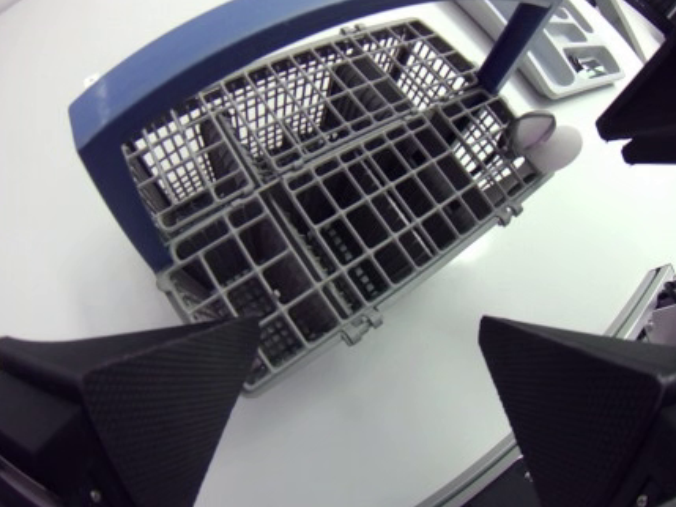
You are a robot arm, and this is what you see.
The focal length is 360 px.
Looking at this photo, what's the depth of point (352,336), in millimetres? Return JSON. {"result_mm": 141}
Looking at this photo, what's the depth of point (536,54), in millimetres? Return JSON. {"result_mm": 401}
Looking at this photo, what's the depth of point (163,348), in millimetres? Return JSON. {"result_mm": 61}
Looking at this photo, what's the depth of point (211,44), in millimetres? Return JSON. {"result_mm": 63}
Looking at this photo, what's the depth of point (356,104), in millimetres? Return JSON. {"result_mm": 177}
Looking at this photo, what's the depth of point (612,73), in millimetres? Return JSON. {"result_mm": 437}
